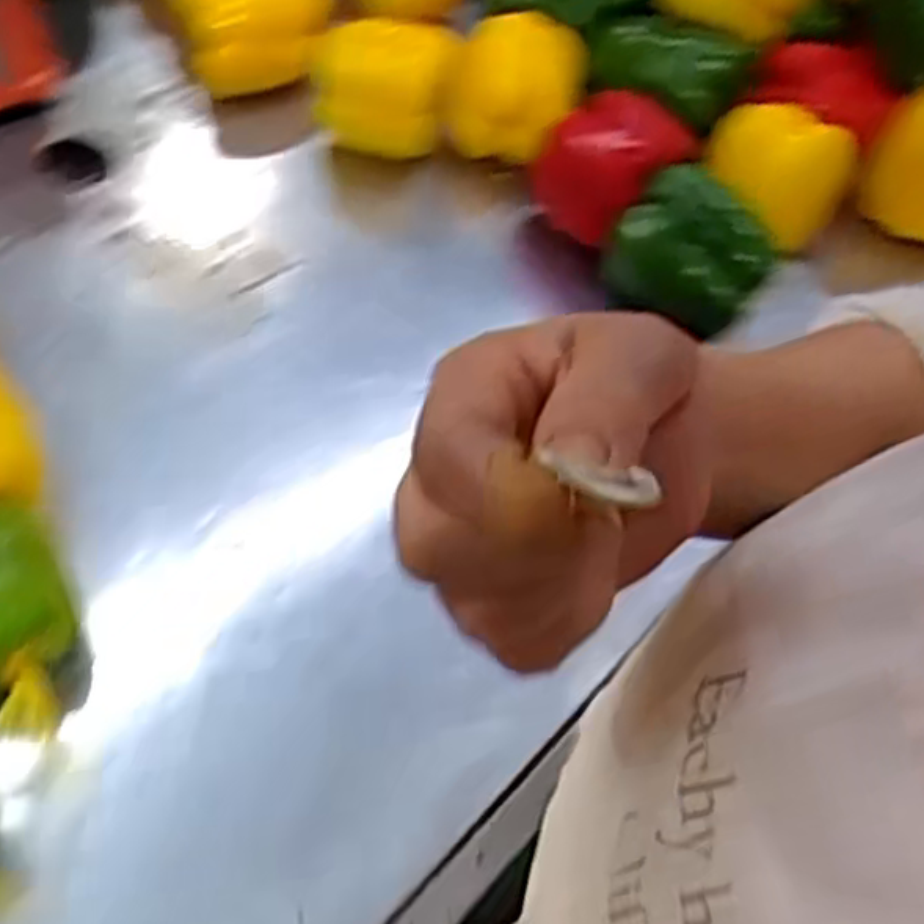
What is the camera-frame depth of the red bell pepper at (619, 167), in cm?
72.1
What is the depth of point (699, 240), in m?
0.67
